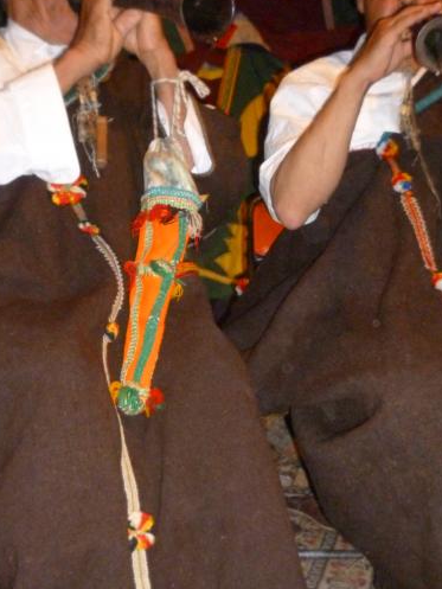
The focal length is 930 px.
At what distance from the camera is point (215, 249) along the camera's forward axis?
2342 mm

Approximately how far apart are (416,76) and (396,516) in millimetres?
857

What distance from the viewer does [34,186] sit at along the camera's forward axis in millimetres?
1533

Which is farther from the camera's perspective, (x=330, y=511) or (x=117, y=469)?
(x=330, y=511)

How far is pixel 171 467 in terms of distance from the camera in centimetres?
131

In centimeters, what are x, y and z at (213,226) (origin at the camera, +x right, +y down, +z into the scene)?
(-1, -13, 179)

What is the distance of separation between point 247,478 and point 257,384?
0.27 meters

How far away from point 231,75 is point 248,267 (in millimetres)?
563

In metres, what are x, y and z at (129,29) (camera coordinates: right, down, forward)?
(-0.15, -0.45, 1.58)

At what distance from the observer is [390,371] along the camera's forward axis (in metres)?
1.39

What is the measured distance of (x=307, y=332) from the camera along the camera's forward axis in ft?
5.19

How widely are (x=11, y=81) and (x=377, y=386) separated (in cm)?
78

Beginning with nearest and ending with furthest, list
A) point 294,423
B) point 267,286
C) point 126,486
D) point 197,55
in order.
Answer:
1. point 126,486
2. point 294,423
3. point 267,286
4. point 197,55

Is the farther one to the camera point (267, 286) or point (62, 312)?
point (267, 286)

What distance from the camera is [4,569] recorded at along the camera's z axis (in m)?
1.21

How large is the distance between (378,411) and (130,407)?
0.36 meters

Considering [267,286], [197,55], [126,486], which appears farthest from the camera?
[197,55]

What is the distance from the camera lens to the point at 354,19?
8.94 feet

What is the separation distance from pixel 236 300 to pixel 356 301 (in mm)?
461

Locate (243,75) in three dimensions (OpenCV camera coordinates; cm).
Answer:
(6, -58, 249)

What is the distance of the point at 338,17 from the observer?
2.74m

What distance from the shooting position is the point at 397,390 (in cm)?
137

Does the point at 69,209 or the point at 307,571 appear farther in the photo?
the point at 307,571
